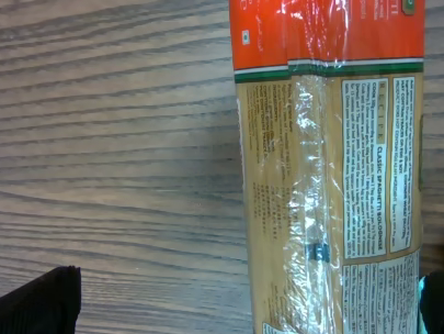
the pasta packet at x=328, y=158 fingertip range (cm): 6.7
